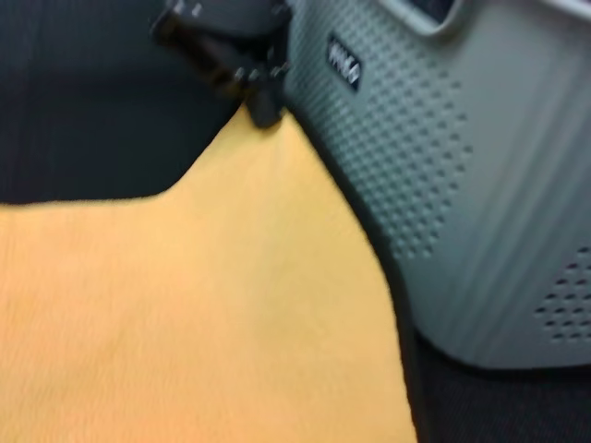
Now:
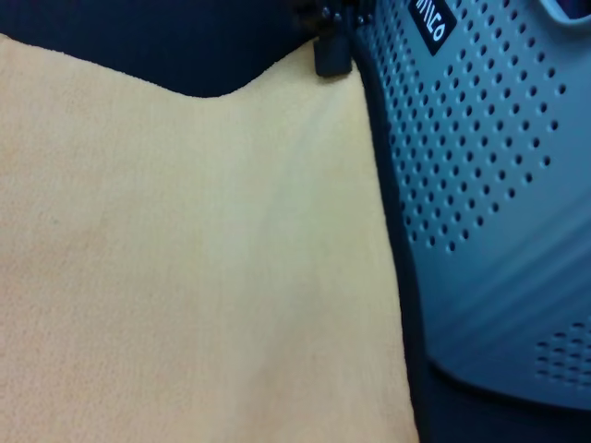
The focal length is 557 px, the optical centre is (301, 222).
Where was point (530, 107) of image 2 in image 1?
[440, 109]
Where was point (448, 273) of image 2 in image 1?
[434, 274]
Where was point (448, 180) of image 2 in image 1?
[405, 193]
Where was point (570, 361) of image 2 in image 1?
[576, 317]
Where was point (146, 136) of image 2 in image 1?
[140, 248]
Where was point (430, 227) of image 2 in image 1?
[407, 238]
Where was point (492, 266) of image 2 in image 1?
[465, 255]
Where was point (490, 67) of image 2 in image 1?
[401, 87]
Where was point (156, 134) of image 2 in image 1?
[149, 243]
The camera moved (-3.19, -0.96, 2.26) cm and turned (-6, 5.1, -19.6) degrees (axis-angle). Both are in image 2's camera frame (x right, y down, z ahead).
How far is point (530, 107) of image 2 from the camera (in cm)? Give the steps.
In image 1: (440, 109)
Lens distortion: small
Corrected for the turn = (440, 109) rotated by (6, -5.1, 19.6) degrees = (431, 96)
Parallax in x = 431 - 530 = -99 px
Pixels from centre = 431 - 301 = 130 px
Depth = (focal length * move right - pixels from centre * move ahead) / parallax = (557 * (-3.19) - 130 * 2.26) / (-99) = (-1776.83 - 293.8) / (-99) = -2070.63 / (-99) = 20.9 cm
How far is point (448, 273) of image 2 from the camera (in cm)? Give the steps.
In image 1: (434, 274)
Lens distortion: small
Corrected for the turn = (434, 274) rotated by (6, -5.1, 19.6) degrees = (368, 249)
Parallax in x = 368 - 448 = -80 px
Pixels from centre = 368 - 301 = 67 px
Depth = (focal length * move right - pixels from centre * move ahead) / parallax = (557 * (-3.19) - 67 * 2.26) / (-80) = (-1776.83 - 151.42) / (-80) = -1928.25 / (-80) = 24.1 cm
